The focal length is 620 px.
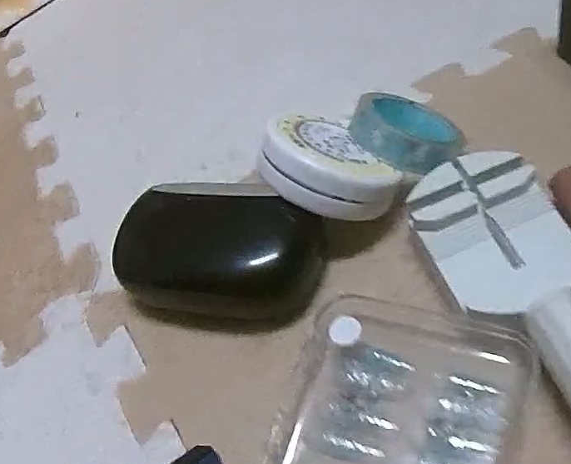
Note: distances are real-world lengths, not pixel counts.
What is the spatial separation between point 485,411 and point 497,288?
0.039 m

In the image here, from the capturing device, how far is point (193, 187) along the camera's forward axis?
23.3 centimetres

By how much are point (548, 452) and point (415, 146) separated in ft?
0.382

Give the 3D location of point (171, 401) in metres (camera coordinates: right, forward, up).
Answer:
(-0.042, 0.213, -0.058)

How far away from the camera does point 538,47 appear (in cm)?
27.5

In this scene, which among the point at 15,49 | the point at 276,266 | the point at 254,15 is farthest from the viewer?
the point at 15,49

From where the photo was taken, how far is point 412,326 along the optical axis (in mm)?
205

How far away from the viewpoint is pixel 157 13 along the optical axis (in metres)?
0.378

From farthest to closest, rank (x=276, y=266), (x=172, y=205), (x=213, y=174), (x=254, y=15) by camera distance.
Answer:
(x=254, y=15), (x=213, y=174), (x=172, y=205), (x=276, y=266)

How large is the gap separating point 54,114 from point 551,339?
29.3 cm

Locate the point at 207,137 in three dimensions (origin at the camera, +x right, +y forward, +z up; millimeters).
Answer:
(-37, 290, 45)

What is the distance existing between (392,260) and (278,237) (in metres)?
0.045

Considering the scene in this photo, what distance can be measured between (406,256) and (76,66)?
255 mm

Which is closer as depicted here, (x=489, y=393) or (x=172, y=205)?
(x=489, y=393)

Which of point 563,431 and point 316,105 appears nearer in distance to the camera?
point 563,431

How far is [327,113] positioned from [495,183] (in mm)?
99

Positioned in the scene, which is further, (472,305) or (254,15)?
(254,15)

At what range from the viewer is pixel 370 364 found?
0.201 m

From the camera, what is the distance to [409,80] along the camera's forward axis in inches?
11.04

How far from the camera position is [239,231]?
0.211 metres

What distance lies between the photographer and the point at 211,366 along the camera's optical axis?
216 mm

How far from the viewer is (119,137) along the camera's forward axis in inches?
12.18

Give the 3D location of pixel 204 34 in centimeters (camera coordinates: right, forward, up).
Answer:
(-5.0, 34.8, 11.5)
